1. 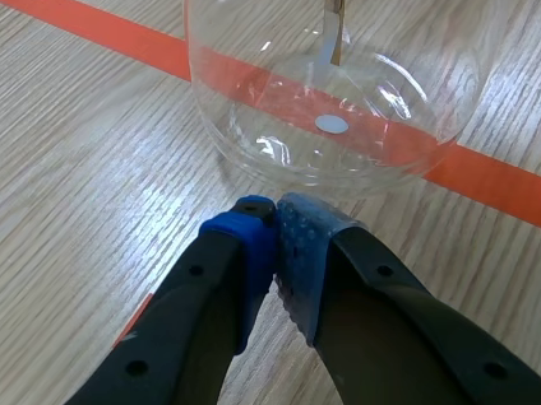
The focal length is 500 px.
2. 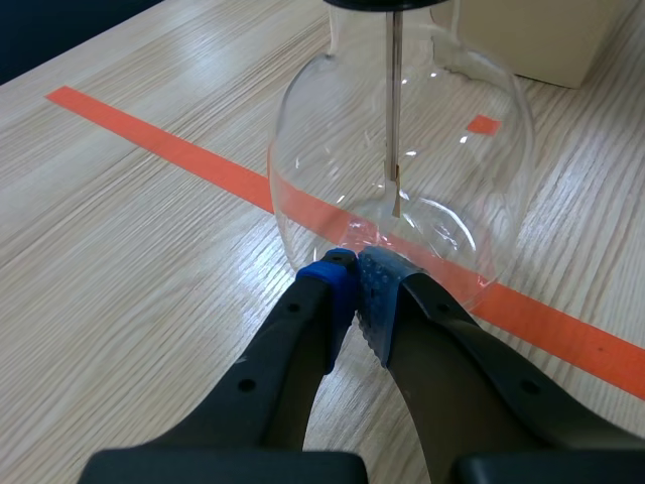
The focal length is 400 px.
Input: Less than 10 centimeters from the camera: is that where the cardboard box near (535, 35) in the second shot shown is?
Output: No.
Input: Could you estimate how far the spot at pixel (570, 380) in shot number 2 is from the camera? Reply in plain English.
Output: Somewhere near 14 centimeters.
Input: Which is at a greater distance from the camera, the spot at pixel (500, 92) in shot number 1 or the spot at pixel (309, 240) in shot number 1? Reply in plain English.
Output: The more distant is the spot at pixel (500, 92) in shot number 1.
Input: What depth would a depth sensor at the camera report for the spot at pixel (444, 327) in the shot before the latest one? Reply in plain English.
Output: Maybe 9 centimeters.
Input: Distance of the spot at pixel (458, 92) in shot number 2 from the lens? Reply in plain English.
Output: It's 26 centimeters away.
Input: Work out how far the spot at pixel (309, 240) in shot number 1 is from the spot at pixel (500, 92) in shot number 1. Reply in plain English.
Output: It comes to 11 centimeters.
